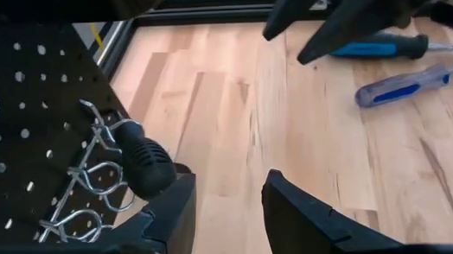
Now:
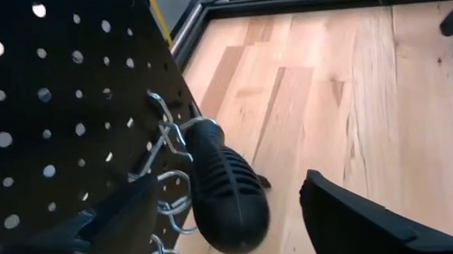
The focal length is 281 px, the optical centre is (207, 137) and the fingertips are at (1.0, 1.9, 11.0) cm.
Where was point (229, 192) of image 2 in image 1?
[150, 162]
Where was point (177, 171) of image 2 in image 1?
[109, 162]
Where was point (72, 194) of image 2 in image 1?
[19, 185]
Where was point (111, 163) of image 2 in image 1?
[51, 159]
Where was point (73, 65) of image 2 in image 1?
[16, 82]
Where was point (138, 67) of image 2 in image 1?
[71, 81]
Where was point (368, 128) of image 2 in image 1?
[265, 121]
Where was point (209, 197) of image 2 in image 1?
[137, 166]
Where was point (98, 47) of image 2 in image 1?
[36, 68]
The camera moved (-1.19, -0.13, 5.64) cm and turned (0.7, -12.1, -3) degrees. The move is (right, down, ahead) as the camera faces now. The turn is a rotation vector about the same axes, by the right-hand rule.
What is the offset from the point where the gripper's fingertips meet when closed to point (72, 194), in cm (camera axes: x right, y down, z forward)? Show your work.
Same point in image 1: (19, 185)
Lens distortion: small
Without the rotation = (19, 185) rotated by (-0.7, 12.1, 3) degrees = (93, 176)
Shift in x = 93 − 72 = 21 px
Pixels from centre = 93 − 207 = -114 px
Depth = (focal length × move right − pixels from centre × move ahead) / shift = (281 × (-1.19) − (-114) × 5.64) / 21 = (-334.39 − (-642.96)) / 21 = 308.57 / 21 = 14.7 cm
Right of the camera = (x − centre x) × depth / focal length = (72 − 207) × 14.7 / 281 = -7.1 cm
Down from the camera = (y − centre y) × depth / focal length = (194 − 137) × 14.7 / 281 = 3.0 cm
Offset = (right, down, depth) − fingertips = (-7.1, 3.0, 14.7) − (1.0, 1.9, 11.0) = (-8.1, 1.1, 3.7) cm
Between the fingers? no
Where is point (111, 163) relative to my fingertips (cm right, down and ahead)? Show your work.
Same point in image 1: (51, 159)
Lens distortion: small
Without the rotation = (51, 159) rotated by (-0.7, 12.1, 3) degrees = (120, 154)
Shift in x = 120 − 111 = 9 px, too small to triangulate
Estimated depth ≈ 16.5 cm
Right of the camera = (x − centre x) × depth / focal length = (111 − 207) × 16.5 / 281 = -5.6 cm
Down from the camera = (y − centre y) × depth / focal length = (163 − 137) × 16.5 / 281 = 1.5 cm
Offset = (right, down, depth) − fingertips = (-5.6, 1.5, 16.5) − (1.0, 1.9, 11.0) = (-6.6, -0.4, 5.5) cm
Between the fingers? no
